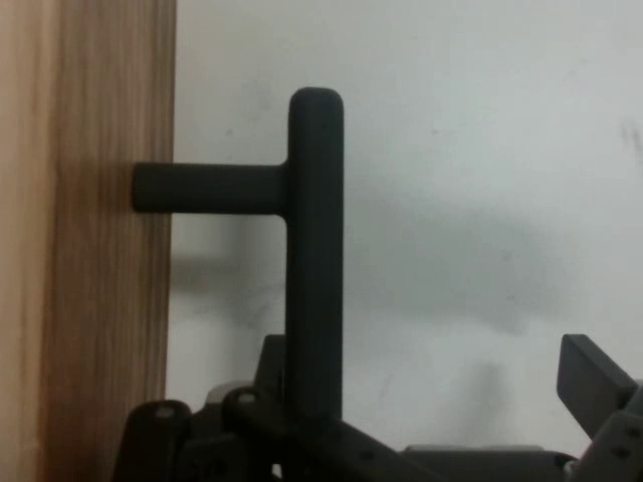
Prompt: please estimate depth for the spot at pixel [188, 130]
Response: About 0.233 m

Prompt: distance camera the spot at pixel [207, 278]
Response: About 0.229 m

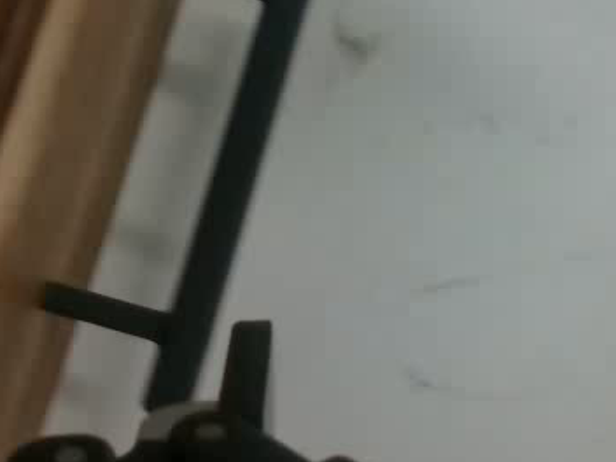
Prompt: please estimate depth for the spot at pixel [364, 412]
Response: About 0.401 m

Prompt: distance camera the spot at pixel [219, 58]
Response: About 0.432 m

